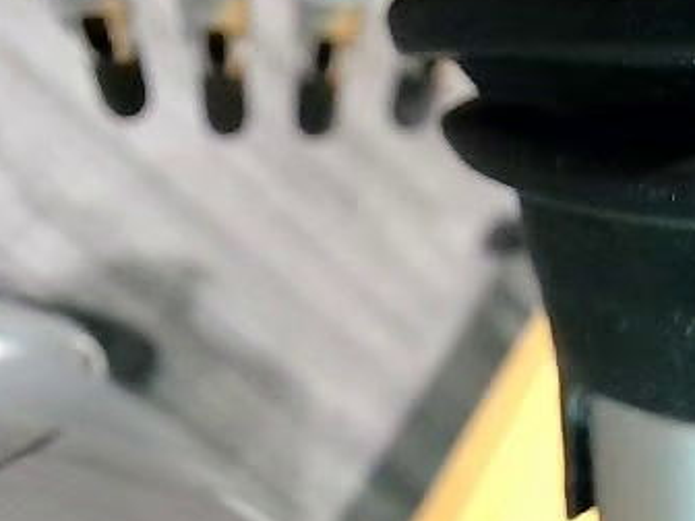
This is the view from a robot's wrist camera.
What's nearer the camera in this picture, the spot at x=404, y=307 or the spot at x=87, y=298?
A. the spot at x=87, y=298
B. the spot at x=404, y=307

A

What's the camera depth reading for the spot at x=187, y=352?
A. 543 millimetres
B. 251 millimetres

A

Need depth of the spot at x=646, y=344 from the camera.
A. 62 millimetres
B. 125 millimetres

A

